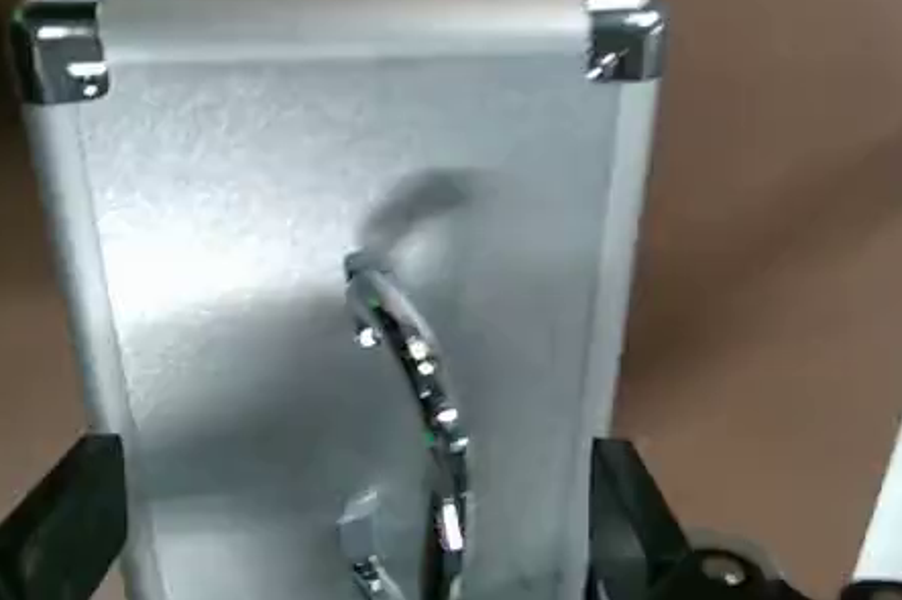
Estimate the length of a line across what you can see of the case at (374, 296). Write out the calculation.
True size ≈ 15.1 cm
Edge pixels: (68, 296), (628, 296)
Apparent size = 628 - 68 = 560 px
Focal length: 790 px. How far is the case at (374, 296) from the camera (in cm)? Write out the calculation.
Depth = focal length × true size / apparent size = 790 × 15.1 / 560 = 21.3 cm
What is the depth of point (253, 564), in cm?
24.5
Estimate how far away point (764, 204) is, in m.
0.409
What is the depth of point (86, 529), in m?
0.124
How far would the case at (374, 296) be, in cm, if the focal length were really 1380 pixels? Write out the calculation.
Depth = focal length × true size / apparent size = 1380 × 15.1 / 560 = 37.2 cm
